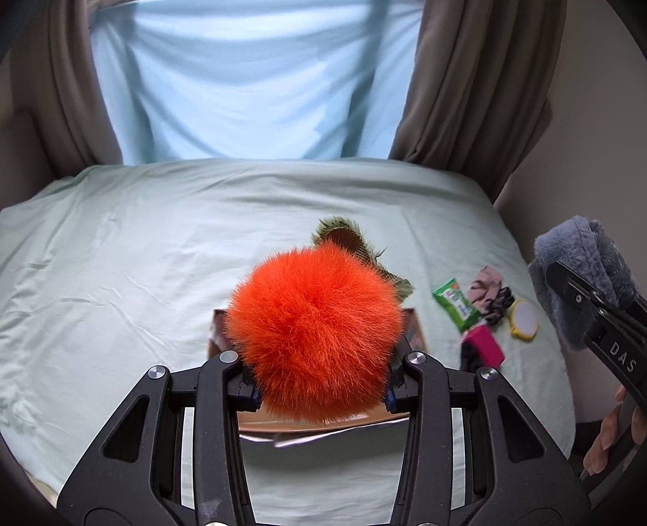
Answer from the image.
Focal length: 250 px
Depth to the pink cloth at pixel (485,283), please. I need it in meters. Just the number.
=> 0.482
Which is the far one, the fluffy orange plush ball at pixel (313,331) or the brown cardboard box at pixel (414,327)?
=> brown cardboard box
Does the green packet at pixel (455,303) or the point at (283,117) sit farther from the camera?
=> point at (283,117)
How far away from the viewer does the pale green bed sheet at pixel (141,263) sit? I need it in meters. Just the number.
=> 0.434
Tell me how far into the scene the point at (467,73) sits, measured from the camera. I need it in meters. Just the number.
=> 0.488
